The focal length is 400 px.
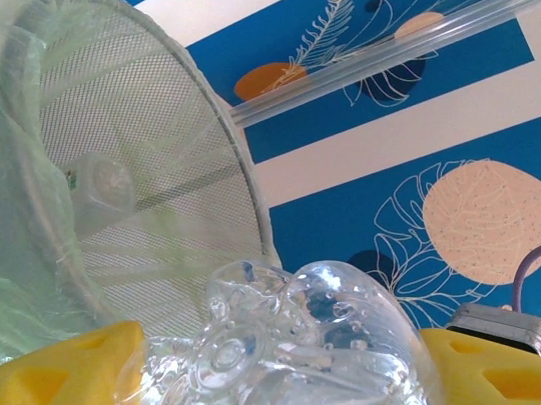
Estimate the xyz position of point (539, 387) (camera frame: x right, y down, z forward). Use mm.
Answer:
(48, 33, 68)

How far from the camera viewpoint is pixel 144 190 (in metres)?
0.41

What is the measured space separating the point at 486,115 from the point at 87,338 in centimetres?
85.3

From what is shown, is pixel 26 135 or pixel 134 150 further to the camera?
pixel 134 150

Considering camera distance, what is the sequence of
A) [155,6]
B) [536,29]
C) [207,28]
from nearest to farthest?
[155,6] → [207,28] → [536,29]

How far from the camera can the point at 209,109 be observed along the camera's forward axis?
372 millimetres

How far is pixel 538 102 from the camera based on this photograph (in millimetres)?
740

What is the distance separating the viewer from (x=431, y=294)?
75.8 centimetres

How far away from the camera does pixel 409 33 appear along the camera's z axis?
0.80 metres

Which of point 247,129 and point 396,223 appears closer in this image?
point 396,223

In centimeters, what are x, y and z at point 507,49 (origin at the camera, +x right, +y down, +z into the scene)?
(47.1, -30.5, 76.7)

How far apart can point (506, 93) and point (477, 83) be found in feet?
0.19

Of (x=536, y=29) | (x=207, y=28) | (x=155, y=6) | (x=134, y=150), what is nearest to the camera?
(x=134, y=150)

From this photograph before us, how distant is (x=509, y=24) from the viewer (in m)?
0.77

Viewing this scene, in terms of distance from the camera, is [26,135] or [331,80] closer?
[26,135]

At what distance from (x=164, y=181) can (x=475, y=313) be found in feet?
1.02

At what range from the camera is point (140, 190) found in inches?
16.27

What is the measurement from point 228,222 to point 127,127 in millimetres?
133

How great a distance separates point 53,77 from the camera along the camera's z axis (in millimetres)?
298

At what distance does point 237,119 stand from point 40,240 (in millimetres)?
812

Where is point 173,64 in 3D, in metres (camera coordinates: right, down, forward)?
(-0.082, -0.117, 0.333)

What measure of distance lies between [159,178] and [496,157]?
65.7cm

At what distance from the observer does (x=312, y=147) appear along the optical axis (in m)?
0.88
